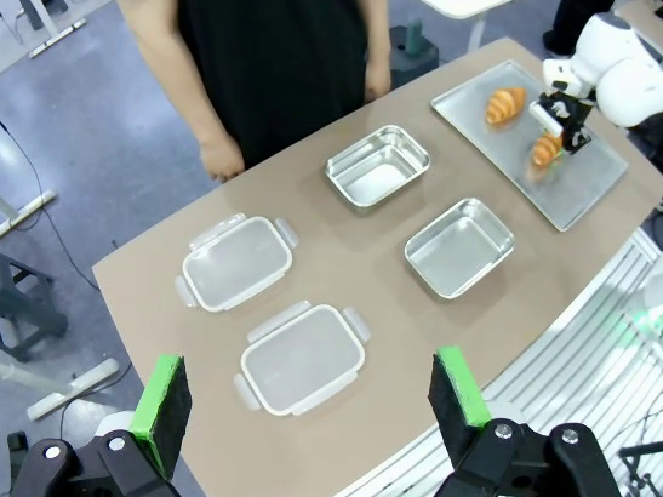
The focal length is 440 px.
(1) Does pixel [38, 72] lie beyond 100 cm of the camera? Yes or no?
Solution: Yes.
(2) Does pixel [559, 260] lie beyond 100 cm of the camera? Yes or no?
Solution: No.
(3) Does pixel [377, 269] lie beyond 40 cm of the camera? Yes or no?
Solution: Yes.
